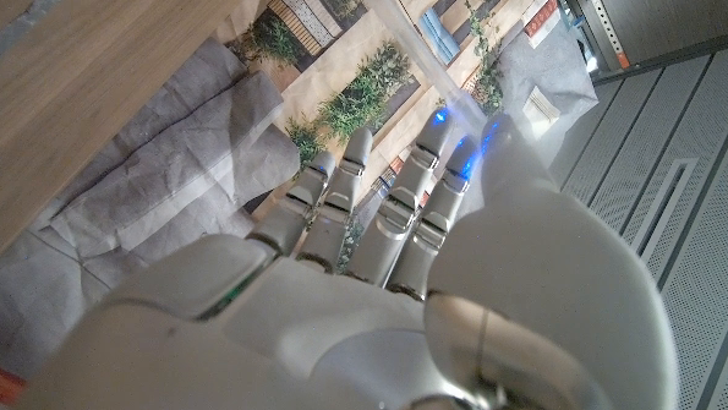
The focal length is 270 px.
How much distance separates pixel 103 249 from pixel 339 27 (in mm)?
591

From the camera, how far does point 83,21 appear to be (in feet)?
1.00

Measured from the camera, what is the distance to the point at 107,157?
49.8 cm

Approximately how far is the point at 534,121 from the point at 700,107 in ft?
4.24

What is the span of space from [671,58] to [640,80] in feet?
0.49

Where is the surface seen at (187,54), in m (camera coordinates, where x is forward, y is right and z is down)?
(0.512, -0.315, -0.250)

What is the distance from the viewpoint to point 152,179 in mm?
517

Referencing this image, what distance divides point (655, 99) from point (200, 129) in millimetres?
2223

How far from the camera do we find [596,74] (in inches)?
75.82

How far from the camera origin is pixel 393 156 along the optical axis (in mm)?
648

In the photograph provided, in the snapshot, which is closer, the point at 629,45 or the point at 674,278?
the point at 674,278

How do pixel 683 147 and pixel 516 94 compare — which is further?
pixel 683 147

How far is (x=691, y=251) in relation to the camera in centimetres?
96.5

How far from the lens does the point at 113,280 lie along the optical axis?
0.51 m

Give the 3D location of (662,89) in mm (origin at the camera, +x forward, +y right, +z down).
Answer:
(1464, 1708, -607)

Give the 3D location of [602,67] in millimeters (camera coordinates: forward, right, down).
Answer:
(1802, 1657, -878)

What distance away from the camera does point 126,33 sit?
0.36m

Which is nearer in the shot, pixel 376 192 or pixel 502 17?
pixel 376 192

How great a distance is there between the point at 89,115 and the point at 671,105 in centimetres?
228.2

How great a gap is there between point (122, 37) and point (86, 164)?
0.24m

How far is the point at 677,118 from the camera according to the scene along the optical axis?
1.31 m

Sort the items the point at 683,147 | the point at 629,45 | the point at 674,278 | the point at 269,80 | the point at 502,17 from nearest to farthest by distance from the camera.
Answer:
1. the point at 269,80
2. the point at 502,17
3. the point at 674,278
4. the point at 683,147
5. the point at 629,45

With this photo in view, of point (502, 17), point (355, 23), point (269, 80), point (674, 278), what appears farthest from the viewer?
point (674, 278)
